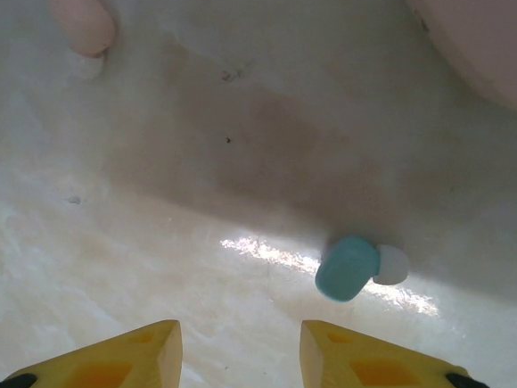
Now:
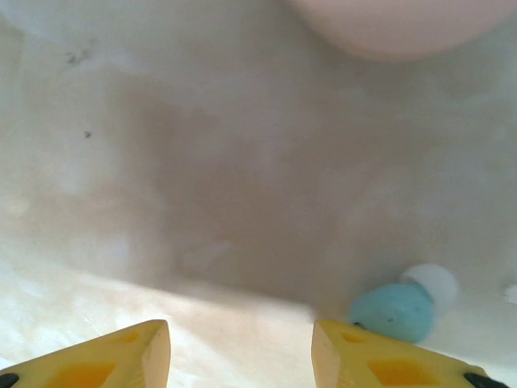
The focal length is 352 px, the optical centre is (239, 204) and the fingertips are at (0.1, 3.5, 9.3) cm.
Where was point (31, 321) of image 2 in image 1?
[145, 291]
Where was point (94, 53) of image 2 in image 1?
[247, 74]
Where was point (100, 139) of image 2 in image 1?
[238, 145]
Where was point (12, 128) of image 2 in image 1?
[161, 128]
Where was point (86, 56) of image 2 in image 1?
[239, 75]
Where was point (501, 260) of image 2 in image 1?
out of view
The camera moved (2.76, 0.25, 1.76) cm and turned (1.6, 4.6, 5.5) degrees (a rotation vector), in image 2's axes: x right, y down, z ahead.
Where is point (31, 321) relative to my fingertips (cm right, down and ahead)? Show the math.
In image 1: (145, 291)
Lens distortion: small
With the camera's turn undone = (145, 291) rotated by (-1.6, -4.6, -5.5) degrees = (123, 314)
Parallax in x = 123 - 31 = 92 px
Pixels from centre = 123 - 239 = -116 px
Depth = (focal length × move right - pixels from centre × move ahead) / parallax = (352 × 2.76 - (-116) × 1.76) / 92 = (971.52 - (-204.16)) / 92 = 1175.68 / 92 = 12.8 cm
Right of the camera = (x - centre x) × depth / focal length = (31 - 239) × 12.8 / 352 = -7.6 cm
Down from the camera = (y - centre y) × depth / focal length = (321 - 204) × 12.8 / 352 = 4.3 cm
From the fingertips = (right, down, depth) - fingertips = (-7.6, 4.3, 12.8) - (0.1, 3.5, 9.3) = (-7.7, 0.8, 3.5) cm
Would closing now pinch that exact spot? no
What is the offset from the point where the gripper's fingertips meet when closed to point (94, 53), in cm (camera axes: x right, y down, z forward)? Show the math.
In image 1: (247, 74)
Lens distortion: small
With the camera's turn undone = (247, 74) rotated by (-1.6, -4.6, -5.5) degrees = (207, 86)
Parallax in x = 207 - 94 = 113 px
Pixels from centre = 207 - 239 = -32 px
Depth = (focal length × move right - pixels from centre × move ahead) / parallax = (352 × 2.76 - (-32) × 1.76) / 113 = (971.52 - (-56.32)) / 113 = 1027.84 / 113 = 9.1 cm
Right of the camera = (x - centre x) × depth / focal length = (94 - 239) × 9.1 / 352 = -3.7 cm
Down from the camera = (y - centre y) × depth / focal length = (53 - 204) × 9.1 / 352 = -3.9 cm
From the fingertips = (right, down, depth) - fingertips = (-3.7, -3.9, 9.1) - (0.1, 3.5, 9.3) = (-3.8, -7.4, -0.2) cm
Would closing now pinch that exact spot? no
